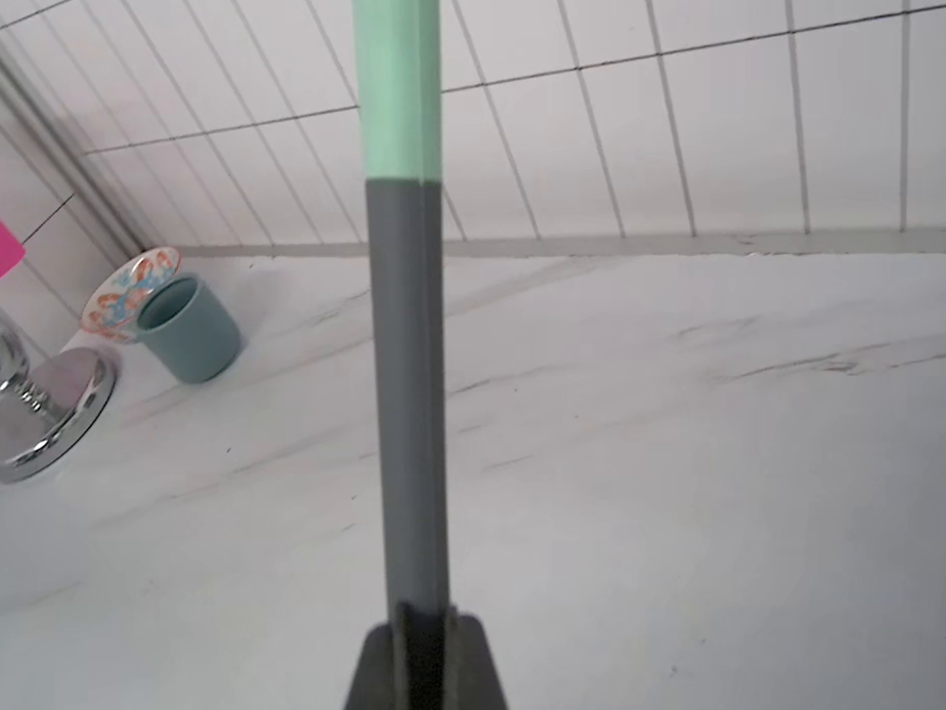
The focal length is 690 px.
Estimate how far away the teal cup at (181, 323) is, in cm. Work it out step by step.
Actual size ≈ 9.8 cm
Opposite edges: (155, 291), (221, 372)
Apparent size = sqrt((221 - 155)^2 + (372 - 291)^2) = 104 px
Distance = focal length * actual size / apparent size = 690 * 9.8 / 104 = 65.0 cm
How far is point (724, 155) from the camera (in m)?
0.49
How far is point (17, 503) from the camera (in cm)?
63.3
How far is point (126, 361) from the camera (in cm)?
73.0
